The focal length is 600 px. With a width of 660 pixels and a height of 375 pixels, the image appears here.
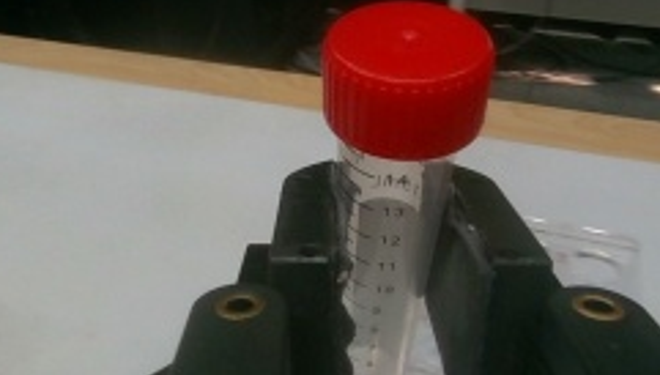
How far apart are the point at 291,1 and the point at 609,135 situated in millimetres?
1700

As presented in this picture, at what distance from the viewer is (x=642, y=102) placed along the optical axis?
1700mm

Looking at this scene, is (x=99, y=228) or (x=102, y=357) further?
(x=99, y=228)

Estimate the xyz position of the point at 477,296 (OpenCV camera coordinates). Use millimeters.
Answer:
(18, 14, 74)

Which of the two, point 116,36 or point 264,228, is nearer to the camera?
point 264,228

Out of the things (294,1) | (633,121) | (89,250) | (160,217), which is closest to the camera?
(89,250)

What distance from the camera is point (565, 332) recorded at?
6.5 centimetres

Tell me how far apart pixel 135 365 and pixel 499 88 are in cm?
168.6

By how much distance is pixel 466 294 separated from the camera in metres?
0.077

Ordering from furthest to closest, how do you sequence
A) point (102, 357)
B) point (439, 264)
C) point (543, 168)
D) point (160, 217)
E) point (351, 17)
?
point (543, 168)
point (160, 217)
point (102, 357)
point (439, 264)
point (351, 17)

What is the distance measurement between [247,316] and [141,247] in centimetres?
29.4

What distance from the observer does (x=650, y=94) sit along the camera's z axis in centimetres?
173.6

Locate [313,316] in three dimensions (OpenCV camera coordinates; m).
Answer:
(-0.002, 0.016, 0.075)

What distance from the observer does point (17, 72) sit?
21.82 inches

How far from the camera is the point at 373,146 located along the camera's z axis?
6.1cm

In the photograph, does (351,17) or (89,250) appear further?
(89,250)

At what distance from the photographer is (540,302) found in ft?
0.237

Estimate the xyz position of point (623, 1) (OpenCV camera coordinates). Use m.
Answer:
(0.758, -0.483, 1.537)

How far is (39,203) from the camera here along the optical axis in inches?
15.06

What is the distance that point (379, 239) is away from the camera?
0.077m

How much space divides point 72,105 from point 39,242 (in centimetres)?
18.0

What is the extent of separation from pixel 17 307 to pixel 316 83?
1.070 feet

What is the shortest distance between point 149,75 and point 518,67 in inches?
62.10
